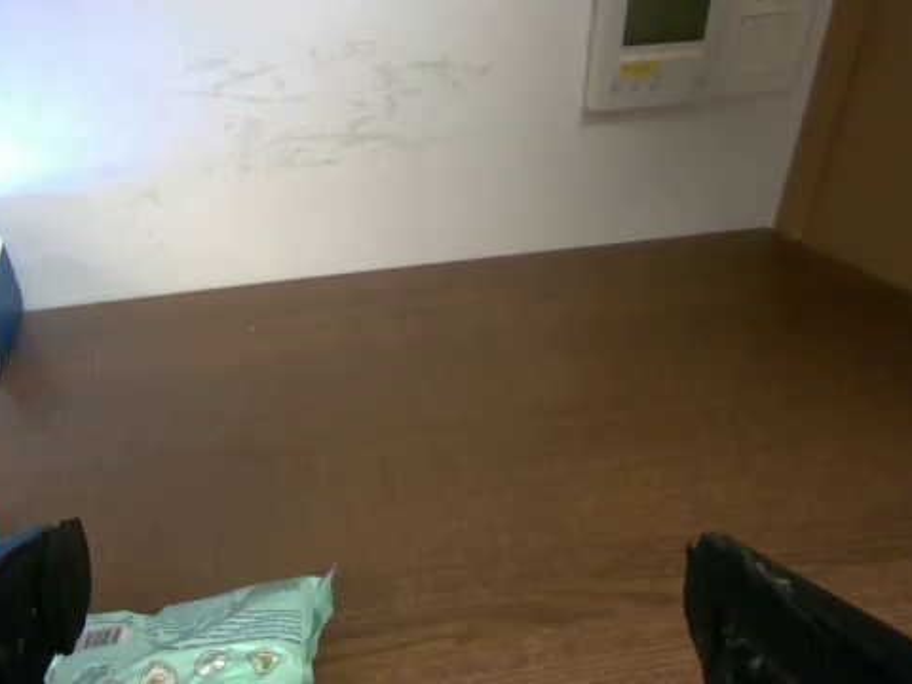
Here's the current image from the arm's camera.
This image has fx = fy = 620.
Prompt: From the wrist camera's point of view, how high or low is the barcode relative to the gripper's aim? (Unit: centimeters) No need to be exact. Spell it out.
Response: Down by fourteen centimetres.

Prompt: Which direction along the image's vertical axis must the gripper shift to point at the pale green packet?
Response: Down.

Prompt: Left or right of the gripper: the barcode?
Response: Left.

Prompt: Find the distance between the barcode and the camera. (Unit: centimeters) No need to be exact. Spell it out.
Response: Twenty-five centimetres.

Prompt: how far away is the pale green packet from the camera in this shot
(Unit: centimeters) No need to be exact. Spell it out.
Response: Twenty-two centimetres.

